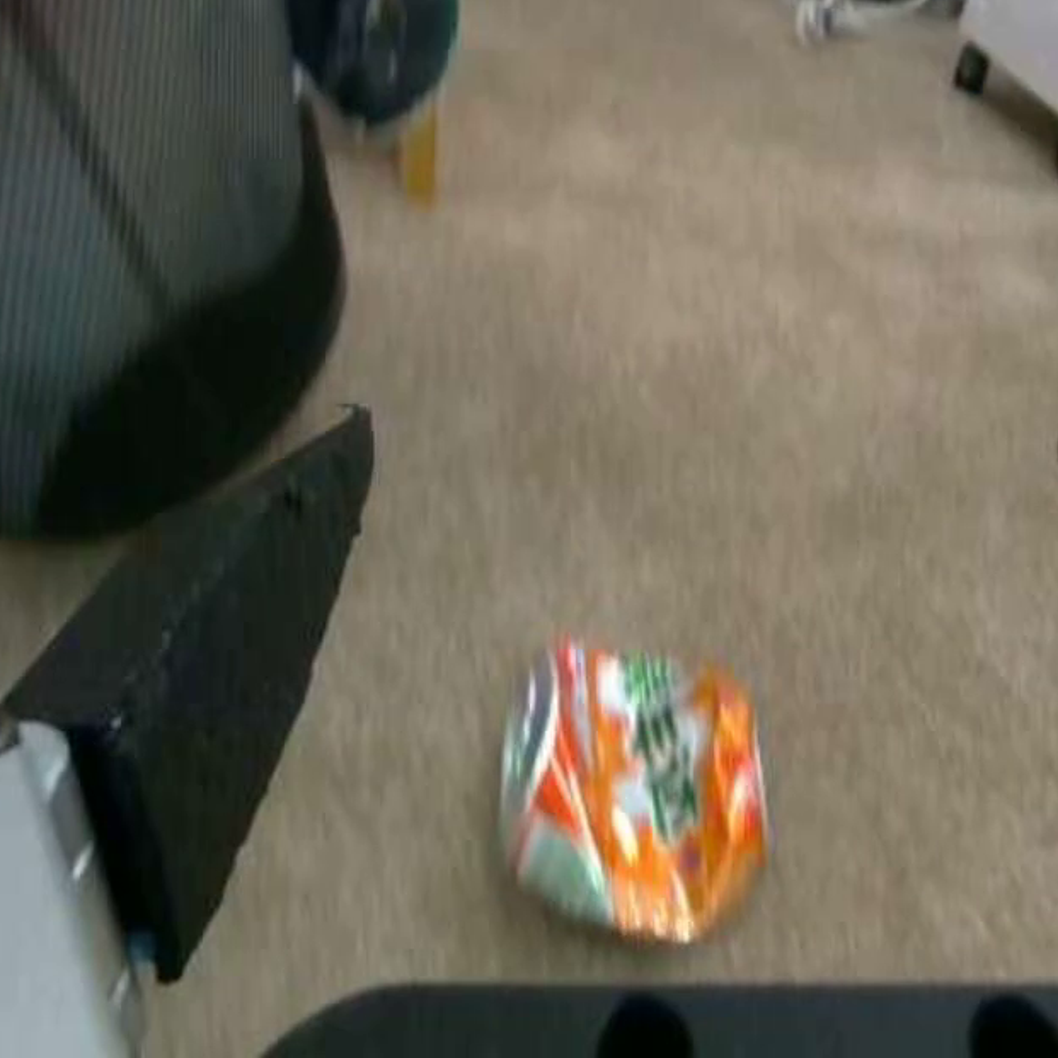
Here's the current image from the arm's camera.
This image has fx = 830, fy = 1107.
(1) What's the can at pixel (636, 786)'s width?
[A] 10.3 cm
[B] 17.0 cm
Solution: [A]
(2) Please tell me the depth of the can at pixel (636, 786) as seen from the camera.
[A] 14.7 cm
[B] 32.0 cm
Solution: [B]
